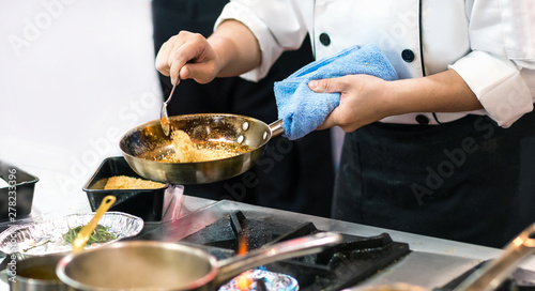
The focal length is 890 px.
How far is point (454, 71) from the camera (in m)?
1.41
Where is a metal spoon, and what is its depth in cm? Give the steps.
Pixel: (164, 111)
Opposite edges: (164, 132), (177, 78)
Size in the image = sqrt((177 - 164)**2 + (132 - 78)**2) = 56 px
Physical size ~ 8.4 cm
Depth = focal length * physical size / size in the image = 890 * 8.4 / 56 = 133.5 cm
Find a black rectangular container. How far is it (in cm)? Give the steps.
Pixel: (125, 197)
Opposite edges: (93, 175), (163, 211)
Size in the image = sqrt((163 - 93)**2 + (211 - 175)**2) = 79 px
Physical size ~ 12.3 cm
Depth = focal length * physical size / size in the image = 890 * 12.3 / 79 = 138.6 cm
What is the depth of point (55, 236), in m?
1.32
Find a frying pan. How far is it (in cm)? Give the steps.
Pixel: (198, 131)
Opposite edges: (123, 154), (281, 133)
Size in the image = sqrt((281 - 123)**2 + (154 - 133)**2) = 159 px
Physical size ~ 24.2 cm
Depth = focal length * physical size / size in the image = 890 * 24.2 / 159 = 135.5 cm
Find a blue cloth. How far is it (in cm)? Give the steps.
Pixel: (322, 104)
Opposite edges: (278, 117), (380, 50)
Size in the image = sqrt((380 - 278)**2 + (117 - 50)**2) = 122 px
Physical size ~ 19.2 cm
Depth = focal length * physical size / size in the image = 890 * 19.2 / 122 = 140.1 cm
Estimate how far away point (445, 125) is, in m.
1.52
